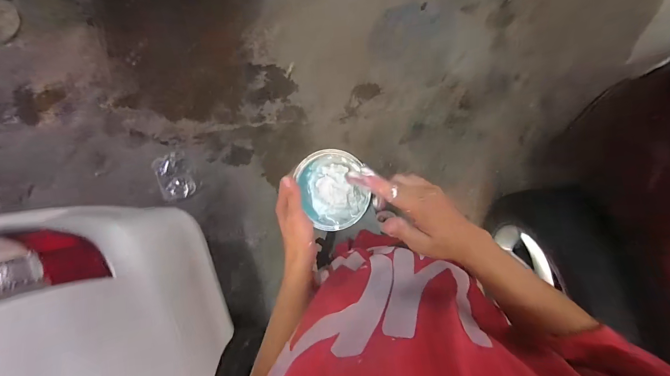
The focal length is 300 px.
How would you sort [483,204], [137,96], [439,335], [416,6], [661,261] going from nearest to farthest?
[439,335] < [661,261] < [416,6] < [483,204] < [137,96]

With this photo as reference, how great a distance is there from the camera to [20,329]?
20.86 inches

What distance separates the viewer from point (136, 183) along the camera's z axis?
1.588 m

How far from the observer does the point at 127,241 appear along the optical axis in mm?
750

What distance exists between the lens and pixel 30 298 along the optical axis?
0.550 metres

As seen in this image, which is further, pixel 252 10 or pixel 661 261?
pixel 252 10

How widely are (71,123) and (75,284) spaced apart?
4.286 feet

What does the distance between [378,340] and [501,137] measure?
4.563ft

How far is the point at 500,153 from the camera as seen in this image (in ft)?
4.558

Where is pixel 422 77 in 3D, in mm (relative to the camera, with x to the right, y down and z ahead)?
(386, -493, 1328)

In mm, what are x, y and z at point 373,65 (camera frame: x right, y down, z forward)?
(169, -545, 1334)

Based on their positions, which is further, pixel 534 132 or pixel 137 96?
pixel 137 96

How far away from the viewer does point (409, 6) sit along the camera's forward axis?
1270mm

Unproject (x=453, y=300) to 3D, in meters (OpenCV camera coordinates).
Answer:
(0.156, 0.148, 0.393)

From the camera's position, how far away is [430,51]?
1.307 m

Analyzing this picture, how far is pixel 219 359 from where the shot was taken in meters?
0.939

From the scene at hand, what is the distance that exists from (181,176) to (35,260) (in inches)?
36.99

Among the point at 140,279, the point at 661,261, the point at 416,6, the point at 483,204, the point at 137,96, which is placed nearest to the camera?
the point at 661,261

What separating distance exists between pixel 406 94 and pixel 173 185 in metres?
1.199

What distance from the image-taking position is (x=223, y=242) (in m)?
1.463

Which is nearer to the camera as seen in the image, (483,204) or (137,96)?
(483,204)

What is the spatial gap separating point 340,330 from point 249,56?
1439 millimetres

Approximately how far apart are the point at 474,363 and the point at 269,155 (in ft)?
4.288
